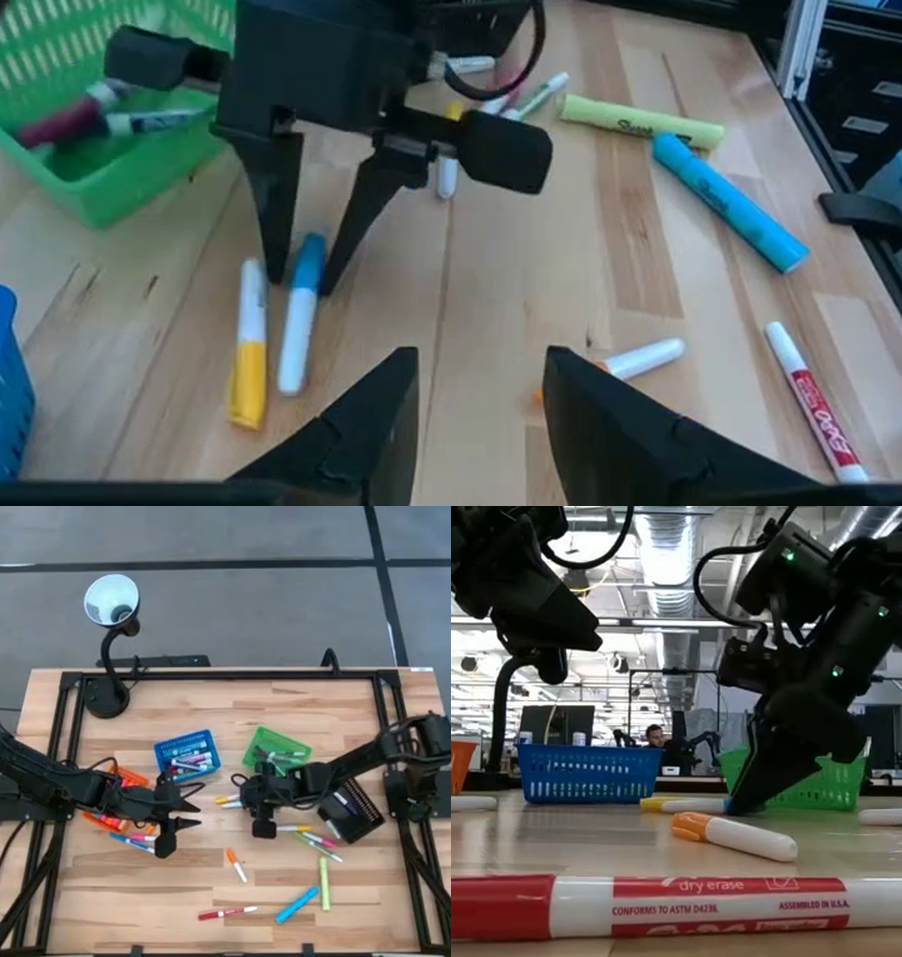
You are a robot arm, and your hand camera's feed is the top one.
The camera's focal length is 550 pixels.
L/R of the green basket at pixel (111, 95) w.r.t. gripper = Left
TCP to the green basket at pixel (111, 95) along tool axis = 0.222 m
